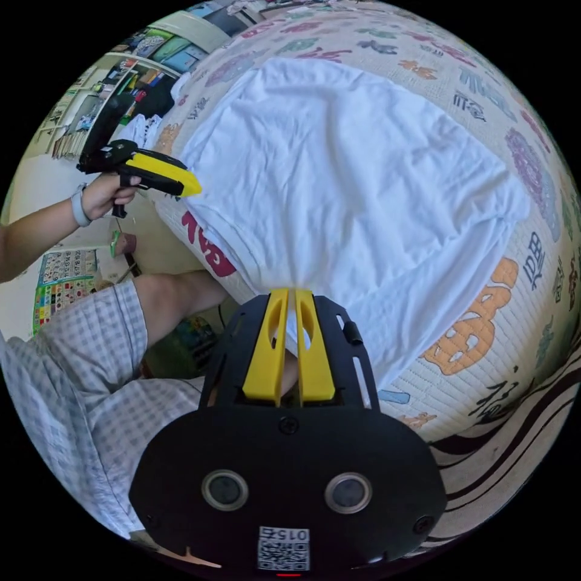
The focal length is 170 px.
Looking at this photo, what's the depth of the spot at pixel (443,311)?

12.9 cm

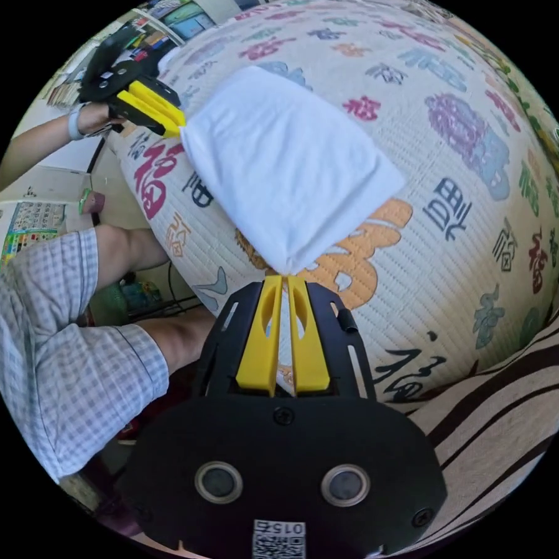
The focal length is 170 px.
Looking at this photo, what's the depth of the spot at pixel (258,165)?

16.9 cm

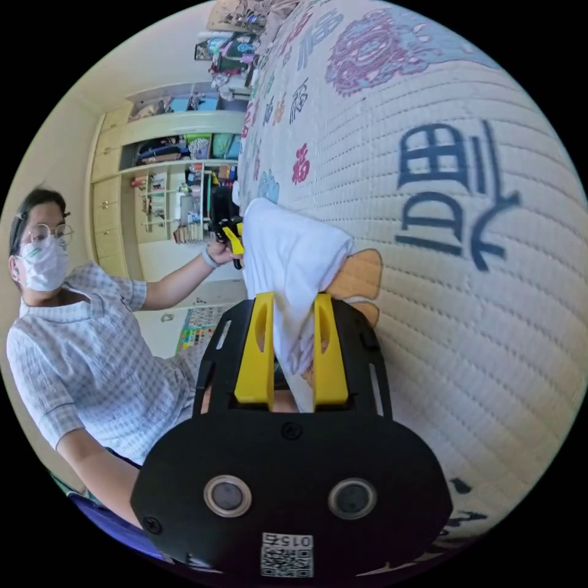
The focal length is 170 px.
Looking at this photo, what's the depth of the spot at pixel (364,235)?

10.0 cm

